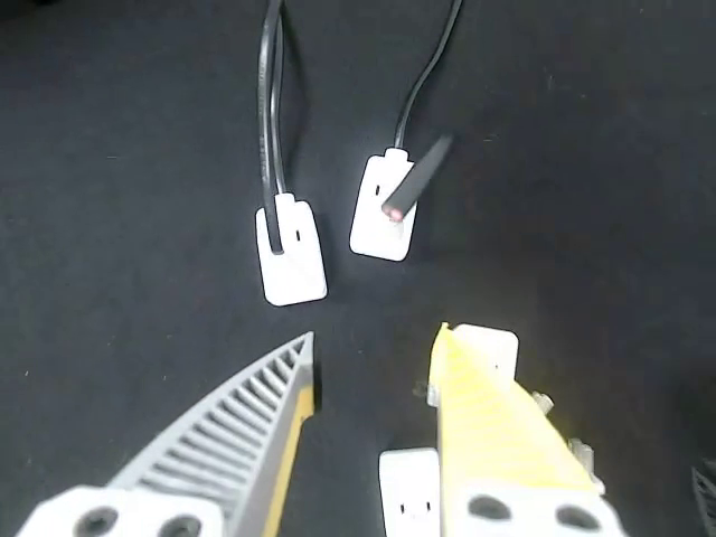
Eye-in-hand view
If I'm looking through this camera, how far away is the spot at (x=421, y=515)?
23.5 cm

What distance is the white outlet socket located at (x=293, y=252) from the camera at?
24.2 cm

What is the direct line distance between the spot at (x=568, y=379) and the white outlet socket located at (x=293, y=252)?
15.3 cm

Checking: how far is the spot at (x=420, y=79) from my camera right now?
27.2 cm

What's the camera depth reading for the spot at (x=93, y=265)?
26.8 cm

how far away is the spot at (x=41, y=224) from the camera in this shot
27.1 cm

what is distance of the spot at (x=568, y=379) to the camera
25.9 cm

